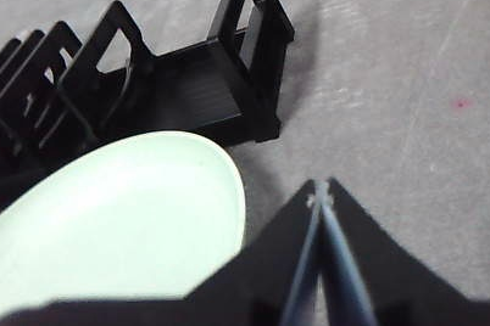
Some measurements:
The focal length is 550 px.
Query: The distance from the gripper fingertips to the pale green plate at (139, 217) is what? Answer in centimeters.
Result: 21.9 centimeters.
